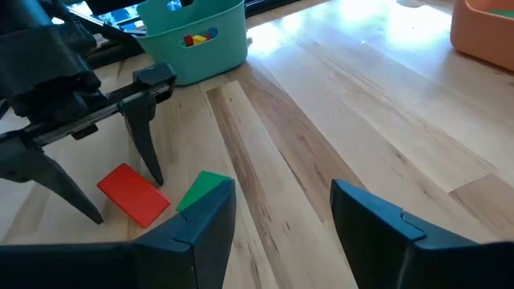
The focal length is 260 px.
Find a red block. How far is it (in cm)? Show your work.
Location: (127, 189)
Edge pixels: (121, 207), (145, 181)
Span in the image = √((145 - 121)² + (207 - 181)²) = 35 px
True span ≈ 2.8 cm
Distance from the camera = focal length × true span / span in the image = 260 × 2.8 / 35 = 20.8 cm
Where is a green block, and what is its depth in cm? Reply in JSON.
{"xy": [207, 180], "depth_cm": 23.0}
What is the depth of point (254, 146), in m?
0.25
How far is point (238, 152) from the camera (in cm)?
25.2
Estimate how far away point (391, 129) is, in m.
0.24
